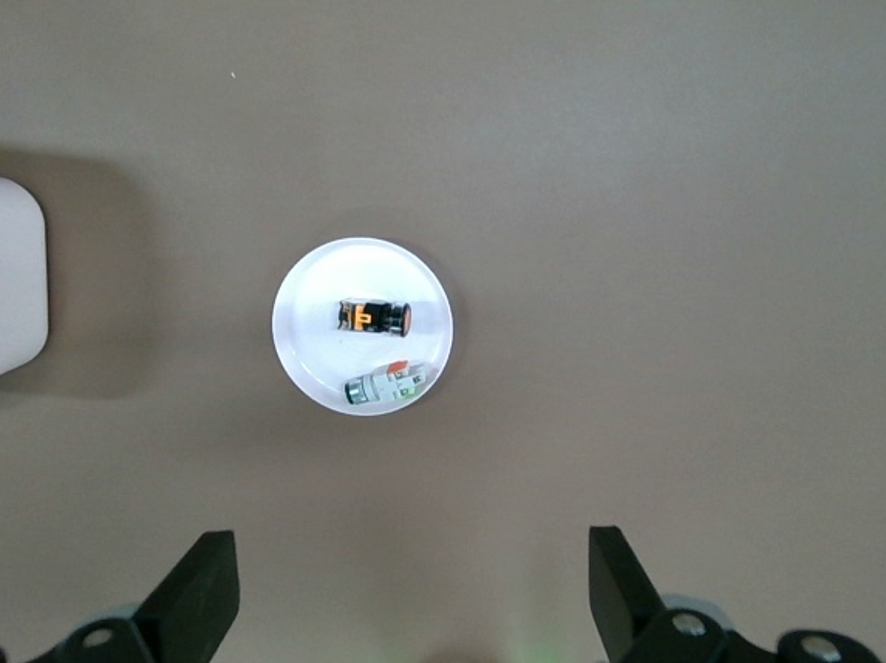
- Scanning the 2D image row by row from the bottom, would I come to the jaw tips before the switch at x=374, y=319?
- yes
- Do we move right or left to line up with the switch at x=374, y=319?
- left
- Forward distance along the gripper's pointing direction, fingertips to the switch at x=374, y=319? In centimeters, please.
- approx. 42.8 cm
